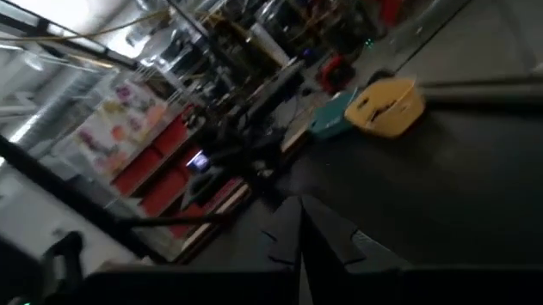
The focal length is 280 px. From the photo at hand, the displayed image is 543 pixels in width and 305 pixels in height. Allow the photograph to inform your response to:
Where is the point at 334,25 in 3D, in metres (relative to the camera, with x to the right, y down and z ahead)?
(1.033, -2.092, 4.559)

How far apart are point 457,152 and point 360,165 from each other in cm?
17.7

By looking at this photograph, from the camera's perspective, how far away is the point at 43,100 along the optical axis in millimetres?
3807

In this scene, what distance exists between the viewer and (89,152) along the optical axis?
8.088ft

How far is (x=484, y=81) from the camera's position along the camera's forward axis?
1.834 m

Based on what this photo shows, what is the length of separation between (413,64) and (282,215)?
3.238 meters

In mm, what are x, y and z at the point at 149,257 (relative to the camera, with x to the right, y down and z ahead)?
(-346, 297, 788)

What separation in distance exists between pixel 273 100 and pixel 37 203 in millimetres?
5422

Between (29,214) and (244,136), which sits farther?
(29,214)

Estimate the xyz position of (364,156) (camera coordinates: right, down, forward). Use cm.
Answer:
(18.3, 0.8, 54.8)

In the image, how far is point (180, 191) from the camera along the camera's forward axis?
2.770m

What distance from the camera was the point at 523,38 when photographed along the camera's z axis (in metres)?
1.878

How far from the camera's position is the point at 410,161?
438 mm

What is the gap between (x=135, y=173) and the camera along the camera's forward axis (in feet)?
8.692

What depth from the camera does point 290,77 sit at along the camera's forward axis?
110.6 cm

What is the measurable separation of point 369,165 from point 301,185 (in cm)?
19.1

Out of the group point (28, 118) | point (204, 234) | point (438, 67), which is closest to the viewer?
point (204, 234)

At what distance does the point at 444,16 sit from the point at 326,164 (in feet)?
11.315

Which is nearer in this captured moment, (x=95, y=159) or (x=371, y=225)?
(x=371, y=225)

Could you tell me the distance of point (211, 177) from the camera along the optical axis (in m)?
1.121

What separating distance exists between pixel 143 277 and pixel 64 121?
513.6 centimetres

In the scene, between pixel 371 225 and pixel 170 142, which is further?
pixel 170 142

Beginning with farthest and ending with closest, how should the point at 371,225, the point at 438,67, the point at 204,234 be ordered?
1. the point at 438,67
2. the point at 204,234
3. the point at 371,225
